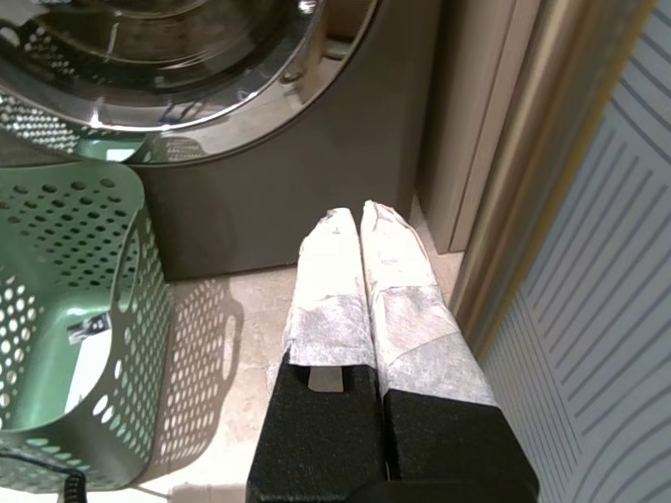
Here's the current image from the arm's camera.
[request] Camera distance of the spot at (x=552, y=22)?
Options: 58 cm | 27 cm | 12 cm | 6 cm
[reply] 27 cm
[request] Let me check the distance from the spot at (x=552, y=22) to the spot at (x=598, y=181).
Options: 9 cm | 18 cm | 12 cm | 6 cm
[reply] 9 cm
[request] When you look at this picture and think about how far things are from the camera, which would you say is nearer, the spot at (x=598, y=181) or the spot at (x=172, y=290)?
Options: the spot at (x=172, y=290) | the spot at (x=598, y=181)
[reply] the spot at (x=598, y=181)
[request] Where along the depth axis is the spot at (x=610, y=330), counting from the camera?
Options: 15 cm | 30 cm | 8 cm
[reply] 30 cm
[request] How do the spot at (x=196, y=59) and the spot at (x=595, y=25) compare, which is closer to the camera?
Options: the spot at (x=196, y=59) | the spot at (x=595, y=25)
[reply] the spot at (x=595, y=25)
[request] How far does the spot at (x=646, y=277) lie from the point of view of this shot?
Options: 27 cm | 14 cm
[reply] 27 cm
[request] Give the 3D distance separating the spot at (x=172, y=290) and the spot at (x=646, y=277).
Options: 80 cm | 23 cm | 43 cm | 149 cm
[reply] 80 cm
